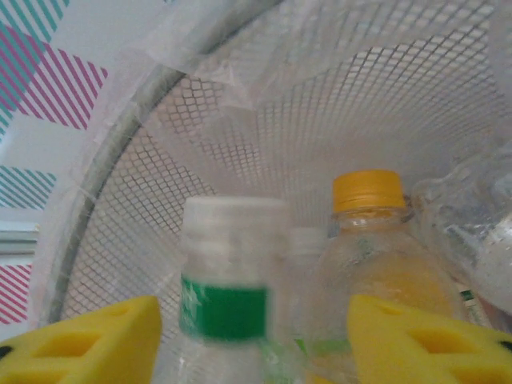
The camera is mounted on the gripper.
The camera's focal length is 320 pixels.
(1) Gripper pointing at the white cap at (308, 240) with under 1.2 inches of offset from its axis?
Solution: no
(2) how far forward along the approach axis is the white cap at (308, 240) relative to the finger tips
Solution: 3.8 inches
